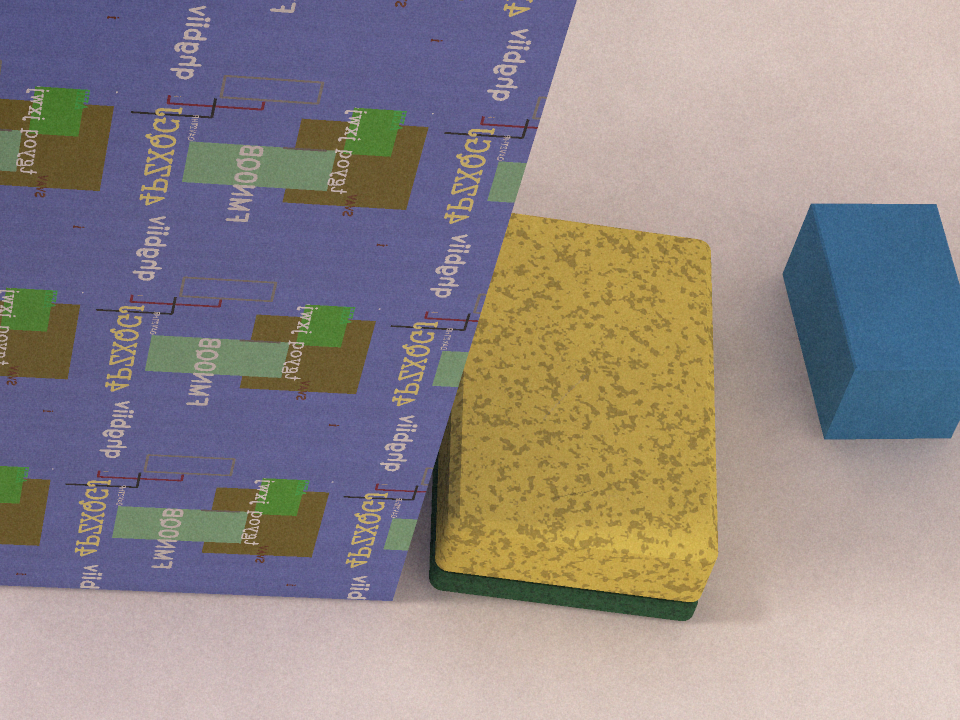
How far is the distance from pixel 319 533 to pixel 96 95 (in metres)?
0.137

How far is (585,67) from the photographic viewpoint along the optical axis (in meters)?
0.846

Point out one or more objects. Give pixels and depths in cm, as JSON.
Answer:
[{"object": "sponge", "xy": [584, 426], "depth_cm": 75.0}]

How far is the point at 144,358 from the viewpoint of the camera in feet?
2.208

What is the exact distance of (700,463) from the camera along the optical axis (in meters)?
0.750

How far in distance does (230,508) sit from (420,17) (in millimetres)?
142

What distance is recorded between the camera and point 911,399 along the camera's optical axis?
0.784 m

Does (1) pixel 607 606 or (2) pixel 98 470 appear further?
(1) pixel 607 606

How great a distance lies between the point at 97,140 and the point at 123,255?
31mm

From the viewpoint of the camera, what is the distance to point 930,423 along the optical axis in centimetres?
79.2

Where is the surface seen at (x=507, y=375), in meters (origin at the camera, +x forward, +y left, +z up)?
(0.754, -0.006, -0.003)

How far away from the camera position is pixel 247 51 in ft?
1.999

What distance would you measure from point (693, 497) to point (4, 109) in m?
0.191

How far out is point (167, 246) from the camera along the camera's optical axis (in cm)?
64.8

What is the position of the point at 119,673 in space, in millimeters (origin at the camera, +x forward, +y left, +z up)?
(721, 71, -62)

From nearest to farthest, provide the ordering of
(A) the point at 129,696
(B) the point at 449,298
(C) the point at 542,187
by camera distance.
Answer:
1. (B) the point at 449,298
2. (A) the point at 129,696
3. (C) the point at 542,187

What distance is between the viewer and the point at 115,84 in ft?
2.012

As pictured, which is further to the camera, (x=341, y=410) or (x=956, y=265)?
(x=956, y=265)
